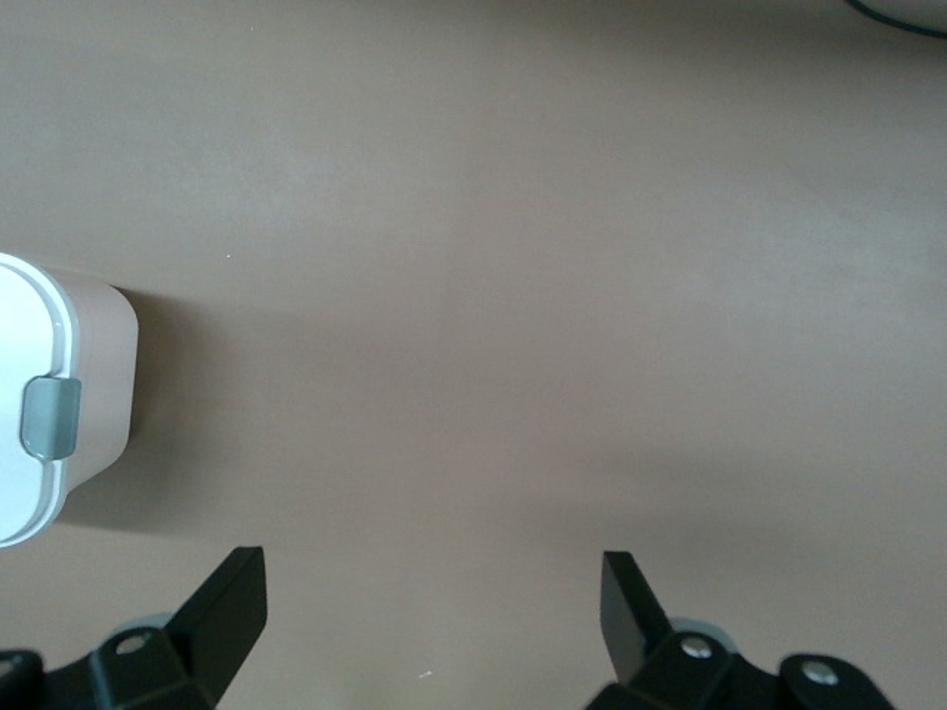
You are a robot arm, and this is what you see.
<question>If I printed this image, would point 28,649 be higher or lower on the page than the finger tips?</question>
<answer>Point 28,649 is lower in the image.</answer>
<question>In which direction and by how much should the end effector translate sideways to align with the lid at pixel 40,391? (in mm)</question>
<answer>About 322 mm to the left.</answer>
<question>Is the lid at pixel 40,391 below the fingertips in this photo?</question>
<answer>No.</answer>
